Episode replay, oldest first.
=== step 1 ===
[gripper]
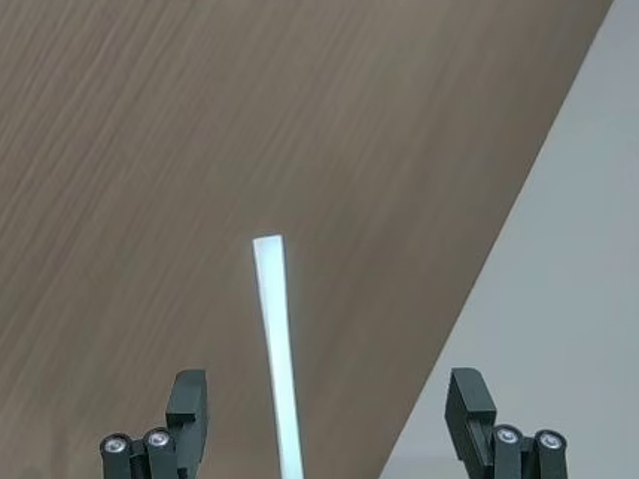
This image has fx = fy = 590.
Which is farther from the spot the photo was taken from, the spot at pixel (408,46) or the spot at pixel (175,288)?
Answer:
the spot at pixel (408,46)
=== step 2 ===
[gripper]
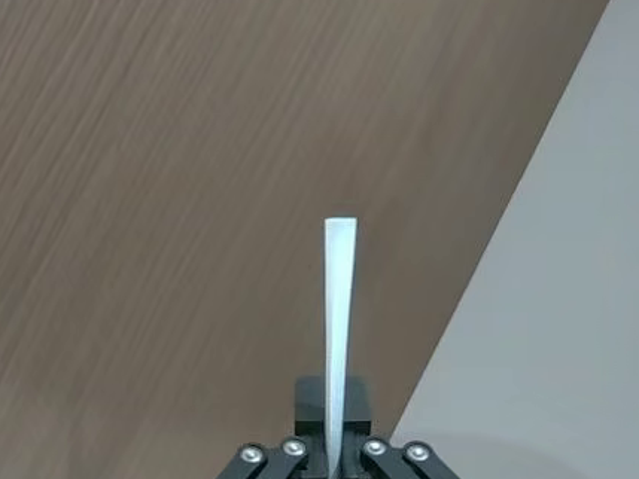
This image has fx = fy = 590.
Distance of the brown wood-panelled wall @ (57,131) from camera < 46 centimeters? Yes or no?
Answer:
yes
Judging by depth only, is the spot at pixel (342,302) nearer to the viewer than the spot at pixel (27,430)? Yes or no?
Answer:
yes
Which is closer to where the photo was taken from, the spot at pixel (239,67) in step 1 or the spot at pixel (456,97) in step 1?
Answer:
the spot at pixel (239,67) in step 1
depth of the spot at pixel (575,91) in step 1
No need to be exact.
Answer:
67 centimeters
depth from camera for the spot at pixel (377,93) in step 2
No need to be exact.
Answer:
42 centimeters
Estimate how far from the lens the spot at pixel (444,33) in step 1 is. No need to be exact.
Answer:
49 centimeters
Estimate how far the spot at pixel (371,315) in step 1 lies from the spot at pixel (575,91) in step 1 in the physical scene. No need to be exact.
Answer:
35 centimeters
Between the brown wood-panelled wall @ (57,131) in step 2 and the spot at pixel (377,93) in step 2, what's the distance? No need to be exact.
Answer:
24 centimeters
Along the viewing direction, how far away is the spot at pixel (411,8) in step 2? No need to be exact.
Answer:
42 centimeters
